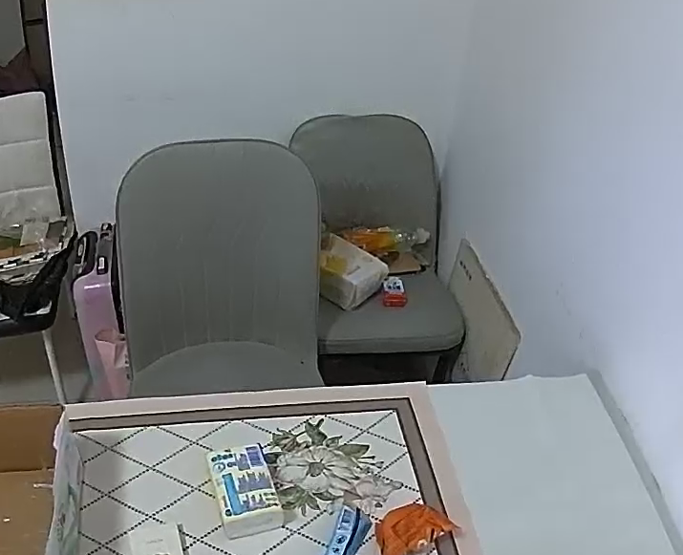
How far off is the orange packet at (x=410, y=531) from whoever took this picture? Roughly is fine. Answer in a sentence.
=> That's 0.6 m.
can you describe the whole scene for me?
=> it's the corner of a room with pale walls, where two grey padded chairs stand behind a table with a diamond-patterned, floral top. a few packets and an open cardboard box are on the table, and more packets are piled on the chair at the back. there's a pink suitcase and part of a white chair off to the left.
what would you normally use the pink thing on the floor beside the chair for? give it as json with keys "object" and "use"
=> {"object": "suitcase", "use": "carrying clothes and belongings when travelling"}
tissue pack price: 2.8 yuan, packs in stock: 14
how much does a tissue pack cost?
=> 2.8 yuan
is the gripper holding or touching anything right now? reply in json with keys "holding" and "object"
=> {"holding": false, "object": null}
